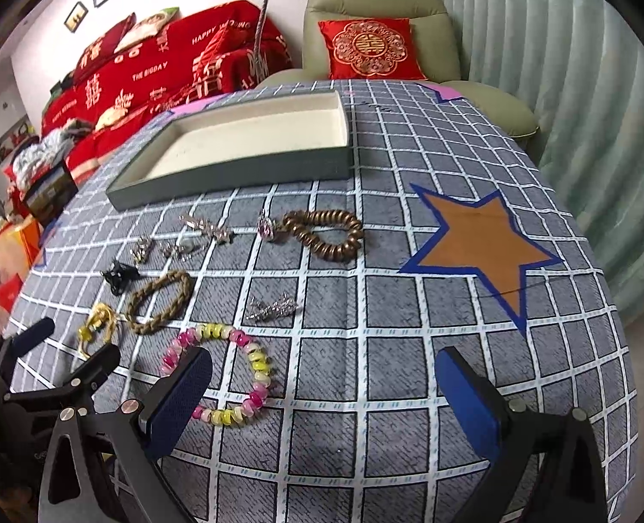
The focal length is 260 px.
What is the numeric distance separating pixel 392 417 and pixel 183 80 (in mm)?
1829

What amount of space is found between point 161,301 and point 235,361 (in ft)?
0.270

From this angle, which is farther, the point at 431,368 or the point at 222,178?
the point at 222,178

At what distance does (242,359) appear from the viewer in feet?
0.471

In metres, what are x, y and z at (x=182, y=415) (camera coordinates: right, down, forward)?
(-0.049, 0.053, 0.072)

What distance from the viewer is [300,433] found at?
4.51 inches

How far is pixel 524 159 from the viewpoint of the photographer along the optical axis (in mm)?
272

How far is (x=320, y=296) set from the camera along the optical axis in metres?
0.166

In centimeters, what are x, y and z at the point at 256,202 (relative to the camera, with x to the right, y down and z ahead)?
(-5.8, -5.2, 22.6)

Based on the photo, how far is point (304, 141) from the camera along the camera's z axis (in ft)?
0.958

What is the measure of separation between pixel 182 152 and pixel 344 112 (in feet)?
0.756

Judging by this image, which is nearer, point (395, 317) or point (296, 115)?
point (395, 317)

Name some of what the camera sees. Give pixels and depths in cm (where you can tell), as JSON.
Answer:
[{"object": "grey checked cloth", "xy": [394, 317], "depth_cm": 15.2}, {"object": "empty grey tray", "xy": [227, 181], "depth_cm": 23.7}, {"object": "brown coil bracelet", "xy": [329, 235]}, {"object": "pink-and-yellow bead bracelet", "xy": [227, 372]}]

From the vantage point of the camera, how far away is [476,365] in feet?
0.418

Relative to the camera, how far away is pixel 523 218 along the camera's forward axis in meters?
0.201

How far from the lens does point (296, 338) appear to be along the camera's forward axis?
5.89 inches

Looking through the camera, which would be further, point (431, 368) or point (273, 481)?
point (431, 368)

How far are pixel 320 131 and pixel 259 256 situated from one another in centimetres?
20.5
